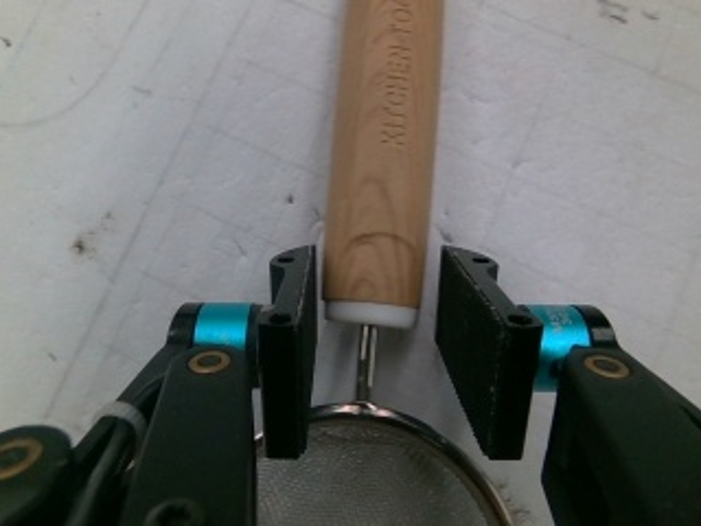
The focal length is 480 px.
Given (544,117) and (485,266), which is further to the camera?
(544,117)

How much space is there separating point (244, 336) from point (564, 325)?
0.049m

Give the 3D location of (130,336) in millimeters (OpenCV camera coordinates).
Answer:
(-53, 17, 111)

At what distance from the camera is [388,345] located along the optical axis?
0.367 feet

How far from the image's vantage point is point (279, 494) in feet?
0.308

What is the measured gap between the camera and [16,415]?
0.108m

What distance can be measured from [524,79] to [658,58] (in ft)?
0.114

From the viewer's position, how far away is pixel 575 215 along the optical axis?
117mm

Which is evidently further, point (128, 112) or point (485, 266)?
point (128, 112)

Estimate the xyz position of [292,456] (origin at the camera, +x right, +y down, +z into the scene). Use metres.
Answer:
(-0.009, 0.031, 0.076)

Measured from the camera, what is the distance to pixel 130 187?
4.54 inches

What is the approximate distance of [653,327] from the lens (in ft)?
0.375

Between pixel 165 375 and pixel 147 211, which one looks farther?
pixel 147 211

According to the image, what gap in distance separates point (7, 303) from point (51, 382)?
0.022 metres

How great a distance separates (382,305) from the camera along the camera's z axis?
8.2cm

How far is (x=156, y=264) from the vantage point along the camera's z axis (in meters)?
0.113

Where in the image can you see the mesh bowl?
(384, 472)
